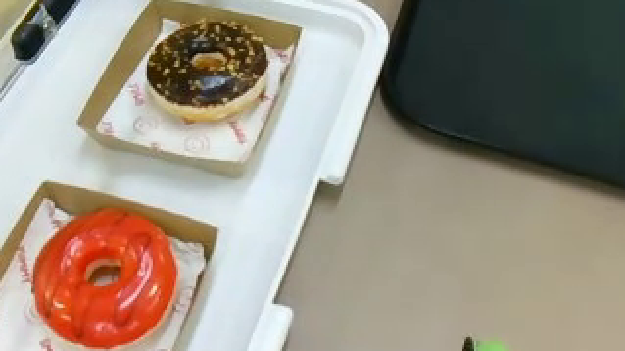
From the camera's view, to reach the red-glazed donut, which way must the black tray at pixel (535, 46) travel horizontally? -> left
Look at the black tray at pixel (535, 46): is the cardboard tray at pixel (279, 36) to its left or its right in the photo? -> left
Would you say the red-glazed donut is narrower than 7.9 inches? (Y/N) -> Y
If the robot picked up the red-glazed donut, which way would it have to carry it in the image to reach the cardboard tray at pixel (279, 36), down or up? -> up
